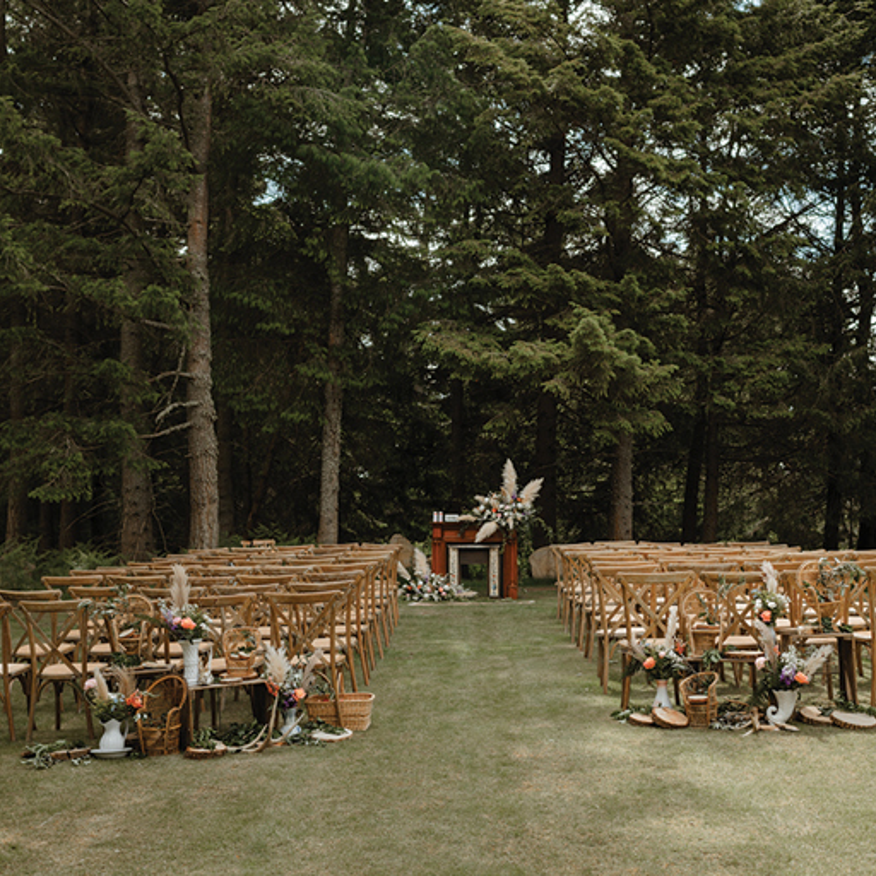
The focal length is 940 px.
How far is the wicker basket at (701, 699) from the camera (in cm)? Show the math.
Endpoints: (699, 672), (699, 728)
Physical size ≈ 38.2 cm
Apparent size = 728 - 672 = 56 px
Distance from the camera = focal length × physical size / apparent size = 940 × 38.2 / 56 = 641.2 cm
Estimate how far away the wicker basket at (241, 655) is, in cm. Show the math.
Endpoints: (241, 626), (241, 678)
Physical size ≈ 35.5 cm
Apparent size = 678 - 626 = 52 px
Distance from the camera = focal length × physical size / apparent size = 940 × 35.5 / 52 = 641.7 cm
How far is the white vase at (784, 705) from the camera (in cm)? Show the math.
Endpoints: (782, 689), (782, 725)
Physical size ≈ 24.6 cm
Apparent size = 725 - 689 = 36 px
Distance from the camera = focal length × physical size / apparent size = 940 × 24.6 / 36 = 642.3 cm
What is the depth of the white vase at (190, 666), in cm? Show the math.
Endpoints: (190, 640), (189, 687)
Physical size ≈ 29.9 cm
Apparent size = √((190 - 189)² + (687 - 640)²) = 47 px
Distance from the camera = focal length × physical size / apparent size = 940 × 29.9 / 47 = 598.0 cm
